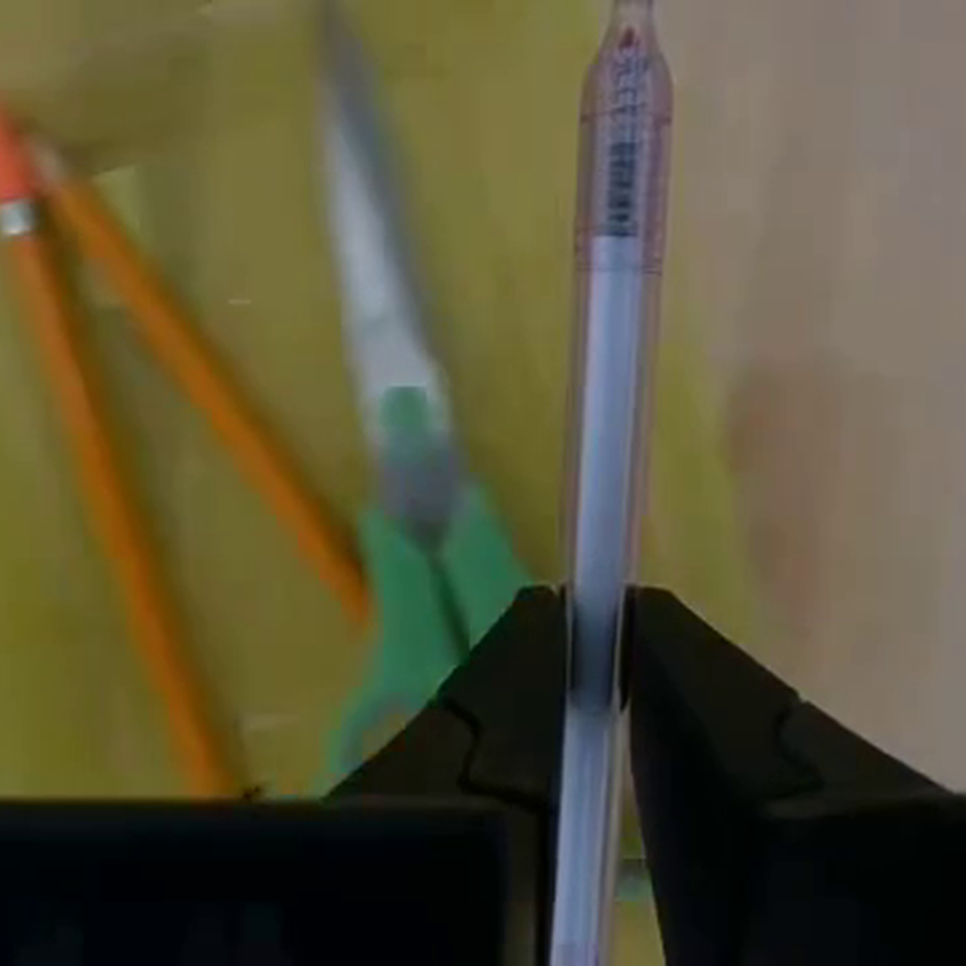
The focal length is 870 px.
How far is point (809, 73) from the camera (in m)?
0.162
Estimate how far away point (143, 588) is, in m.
0.171
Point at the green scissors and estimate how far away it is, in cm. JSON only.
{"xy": [444, 567], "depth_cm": 16.3}
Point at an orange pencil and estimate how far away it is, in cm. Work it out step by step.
Location: (175, 339)
Endpoints: (28, 142), (369, 603)
Size in pixels = √((369 − 28)² + (603 − 142)²) = 573 px
Actual size ≈ 11.2 cm
Depth = focal length × actual size ÷ size in pixels = 870 × 11.2 ÷ 573 = 17.0 cm
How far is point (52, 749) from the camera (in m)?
0.172
